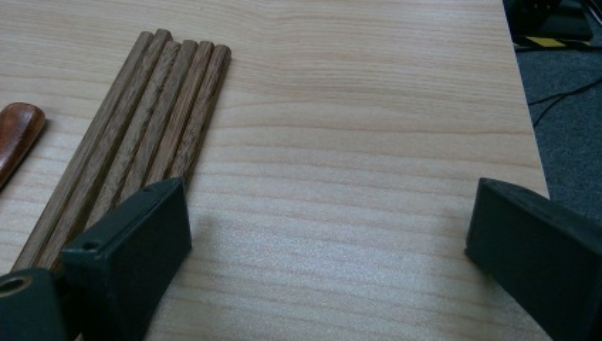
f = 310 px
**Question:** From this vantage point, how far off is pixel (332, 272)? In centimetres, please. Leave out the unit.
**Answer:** 9.5

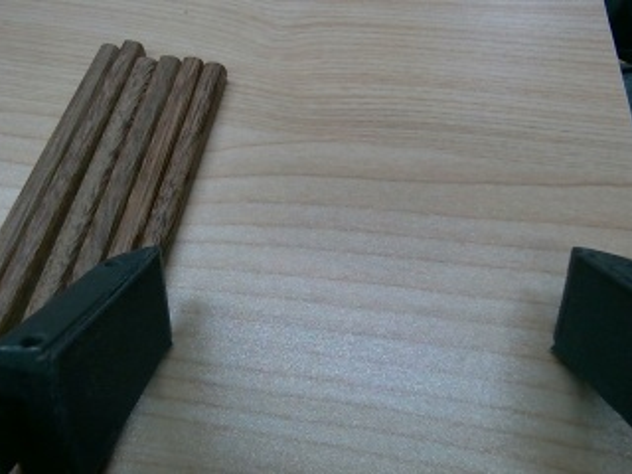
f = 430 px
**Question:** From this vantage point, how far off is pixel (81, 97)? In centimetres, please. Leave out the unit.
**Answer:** 12.9

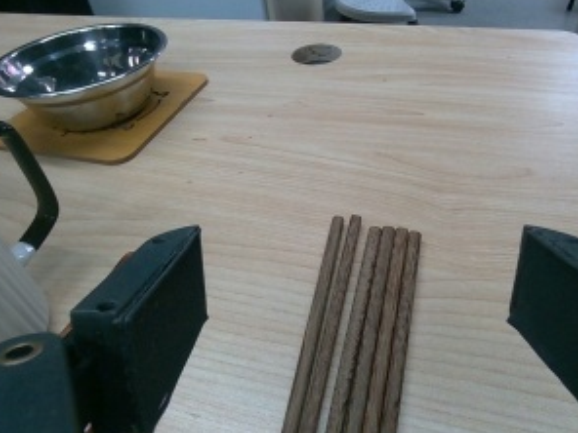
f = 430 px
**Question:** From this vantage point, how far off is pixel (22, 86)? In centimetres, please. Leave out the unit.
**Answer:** 35.1

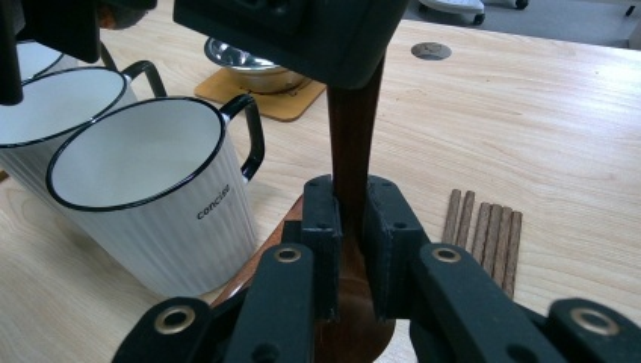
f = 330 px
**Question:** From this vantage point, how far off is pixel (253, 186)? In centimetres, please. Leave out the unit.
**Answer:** 27.6

